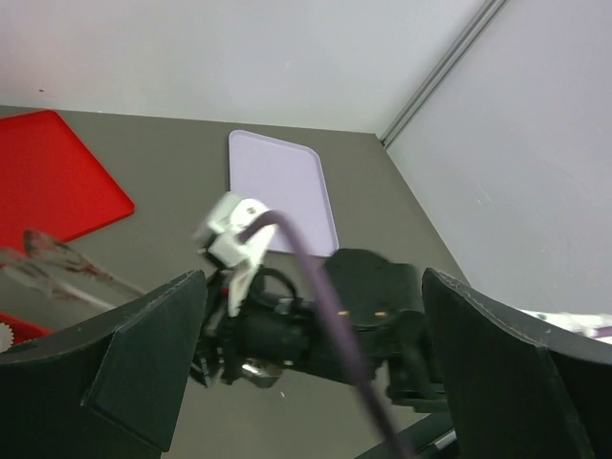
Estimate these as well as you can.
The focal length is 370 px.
depth at the surface at (225, 232) - 9.3 in
camera-to-surface at (65, 417) distance - 2.6 in
distance camera to the surface at (102, 20) - 22.6 in
the surface at (129, 129) depth estimate - 27.9 in
distance camera to the surface at (265, 441) - 19.9 in
the surface at (95, 231) distance from lens - 22.3 in
